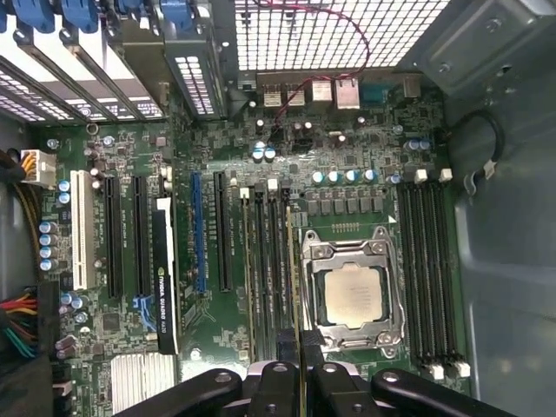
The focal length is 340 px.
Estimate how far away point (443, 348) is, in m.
0.266
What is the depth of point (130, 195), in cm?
26.2
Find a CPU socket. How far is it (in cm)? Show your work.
Position in the image: (350, 291)
Edge pixels: (348, 241), (354, 348)
Apparent size = sqrt((354 - 348)^2 + (348 - 241)^2) = 107 px
Real size: about 8.2 cm
Distance = focal length * real size / apparent size = 340 * 8.2 / 107 = 26.1 cm
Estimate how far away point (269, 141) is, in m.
0.271
